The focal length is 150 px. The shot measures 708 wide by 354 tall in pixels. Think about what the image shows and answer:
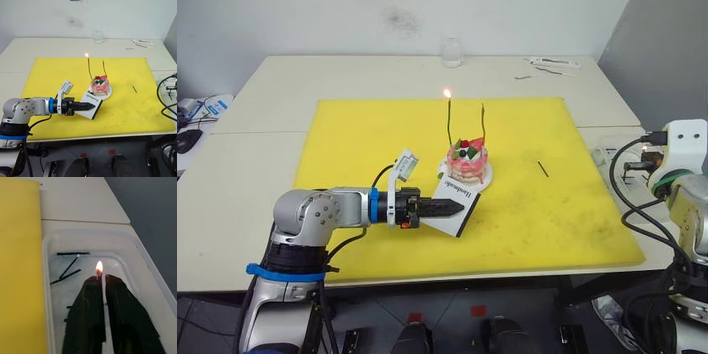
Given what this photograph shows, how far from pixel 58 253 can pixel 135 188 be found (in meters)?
0.411

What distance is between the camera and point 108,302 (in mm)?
76

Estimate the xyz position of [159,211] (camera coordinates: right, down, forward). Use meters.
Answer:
(0.211, -0.160, 0.422)

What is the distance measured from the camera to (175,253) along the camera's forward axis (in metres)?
0.396

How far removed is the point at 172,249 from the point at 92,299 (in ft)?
1.344

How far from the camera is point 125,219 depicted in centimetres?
39.9

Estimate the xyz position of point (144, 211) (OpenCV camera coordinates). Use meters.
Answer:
(0.184, -0.177, 0.473)

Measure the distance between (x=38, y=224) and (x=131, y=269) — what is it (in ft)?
0.625

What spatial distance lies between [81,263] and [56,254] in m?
0.043

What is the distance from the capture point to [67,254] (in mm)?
245

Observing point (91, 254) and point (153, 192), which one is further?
point (153, 192)

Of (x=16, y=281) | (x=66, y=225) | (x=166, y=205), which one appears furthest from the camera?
(x=166, y=205)

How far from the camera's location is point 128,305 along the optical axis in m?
0.068

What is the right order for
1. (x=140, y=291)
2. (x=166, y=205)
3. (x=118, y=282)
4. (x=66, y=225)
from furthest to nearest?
(x=166, y=205) > (x=66, y=225) > (x=140, y=291) > (x=118, y=282)

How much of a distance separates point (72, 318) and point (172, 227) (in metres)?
0.427

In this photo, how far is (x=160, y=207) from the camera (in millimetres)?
420

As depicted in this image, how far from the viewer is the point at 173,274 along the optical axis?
0.407 meters

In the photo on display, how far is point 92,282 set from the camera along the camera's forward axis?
0.084m

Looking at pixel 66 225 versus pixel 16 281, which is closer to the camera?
pixel 16 281

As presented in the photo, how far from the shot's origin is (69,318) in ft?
0.216

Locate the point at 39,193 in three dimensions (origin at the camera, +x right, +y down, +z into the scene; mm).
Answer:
(-117, -171, 342)

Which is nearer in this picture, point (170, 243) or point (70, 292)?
point (70, 292)

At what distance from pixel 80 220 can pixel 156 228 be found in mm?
253
